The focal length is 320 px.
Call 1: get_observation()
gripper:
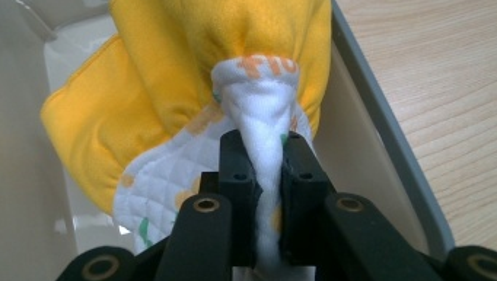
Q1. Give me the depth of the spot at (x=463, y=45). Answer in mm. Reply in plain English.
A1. The depth is 269 mm.

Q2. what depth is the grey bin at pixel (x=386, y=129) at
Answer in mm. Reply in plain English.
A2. 149 mm.

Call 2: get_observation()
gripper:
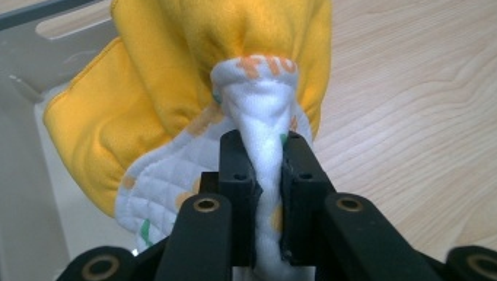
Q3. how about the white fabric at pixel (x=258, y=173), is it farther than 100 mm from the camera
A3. no

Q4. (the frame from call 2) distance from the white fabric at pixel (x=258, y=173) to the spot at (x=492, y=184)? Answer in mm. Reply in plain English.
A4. Around 296 mm, point to point.

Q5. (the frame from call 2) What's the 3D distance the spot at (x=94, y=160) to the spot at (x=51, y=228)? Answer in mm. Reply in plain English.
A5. Somewhere around 141 mm.

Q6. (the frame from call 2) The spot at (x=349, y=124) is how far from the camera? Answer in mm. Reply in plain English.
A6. I'd say 305 mm.

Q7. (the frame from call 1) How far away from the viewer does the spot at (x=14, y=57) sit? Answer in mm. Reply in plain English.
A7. Around 198 mm.

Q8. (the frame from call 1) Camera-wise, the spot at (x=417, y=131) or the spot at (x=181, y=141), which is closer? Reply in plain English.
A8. Going with the spot at (x=181, y=141).

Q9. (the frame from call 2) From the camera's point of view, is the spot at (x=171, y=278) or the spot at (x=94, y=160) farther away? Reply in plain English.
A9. The spot at (x=94, y=160), it's more distant.

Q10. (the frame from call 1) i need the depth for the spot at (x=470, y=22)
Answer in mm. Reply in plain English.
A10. Depth: 276 mm.

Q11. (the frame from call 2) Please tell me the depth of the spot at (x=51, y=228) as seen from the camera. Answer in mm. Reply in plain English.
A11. I'd estimate 245 mm.

